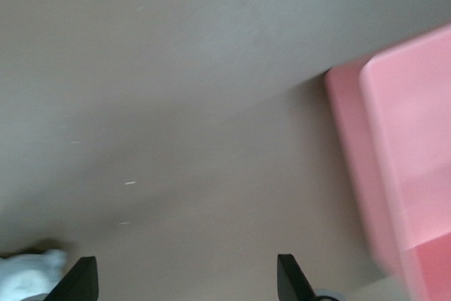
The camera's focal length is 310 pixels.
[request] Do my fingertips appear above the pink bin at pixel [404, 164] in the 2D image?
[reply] No
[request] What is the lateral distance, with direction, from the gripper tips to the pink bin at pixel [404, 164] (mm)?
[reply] Right: 290mm
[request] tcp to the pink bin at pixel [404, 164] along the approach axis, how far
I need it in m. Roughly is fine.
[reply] Roughly 0.26m
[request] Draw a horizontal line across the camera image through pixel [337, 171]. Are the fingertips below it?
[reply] Yes
